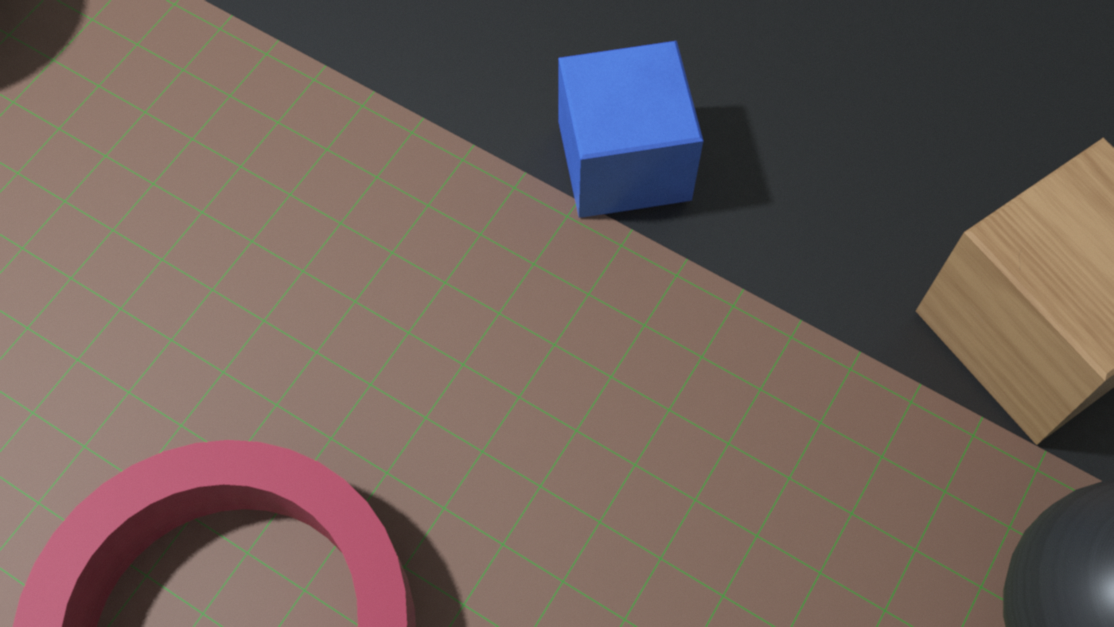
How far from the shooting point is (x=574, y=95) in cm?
37.4

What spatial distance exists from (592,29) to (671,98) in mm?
70

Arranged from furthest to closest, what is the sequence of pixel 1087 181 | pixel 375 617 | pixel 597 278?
pixel 597 278, pixel 1087 181, pixel 375 617

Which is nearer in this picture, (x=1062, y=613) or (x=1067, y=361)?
(x=1062, y=613)

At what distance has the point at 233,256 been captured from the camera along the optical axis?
1.288 feet

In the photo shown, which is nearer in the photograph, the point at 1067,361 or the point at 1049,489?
the point at 1067,361

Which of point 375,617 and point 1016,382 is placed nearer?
point 375,617

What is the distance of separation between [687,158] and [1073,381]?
0.12m

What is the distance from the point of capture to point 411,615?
33.6 cm

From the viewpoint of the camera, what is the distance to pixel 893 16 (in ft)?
1.42

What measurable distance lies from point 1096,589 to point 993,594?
6.0cm

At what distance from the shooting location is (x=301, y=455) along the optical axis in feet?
1.11

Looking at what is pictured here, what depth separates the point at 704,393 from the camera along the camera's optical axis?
0.37 m

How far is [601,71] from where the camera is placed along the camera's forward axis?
0.38m

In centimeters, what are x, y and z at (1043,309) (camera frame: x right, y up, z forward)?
(12.7, 0.1, 32.7)

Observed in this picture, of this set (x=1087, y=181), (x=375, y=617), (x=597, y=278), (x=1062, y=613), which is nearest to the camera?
(x=1062, y=613)

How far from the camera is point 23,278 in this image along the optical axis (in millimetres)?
389

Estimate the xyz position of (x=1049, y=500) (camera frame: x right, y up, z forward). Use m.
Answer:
(0.142, -0.054, 0.359)

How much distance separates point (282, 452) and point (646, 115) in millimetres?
143

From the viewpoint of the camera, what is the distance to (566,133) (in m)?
0.39

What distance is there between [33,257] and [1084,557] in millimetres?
314

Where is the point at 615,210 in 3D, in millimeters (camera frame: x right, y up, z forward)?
(19, 33, 397)

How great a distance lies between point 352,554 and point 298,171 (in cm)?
13.7
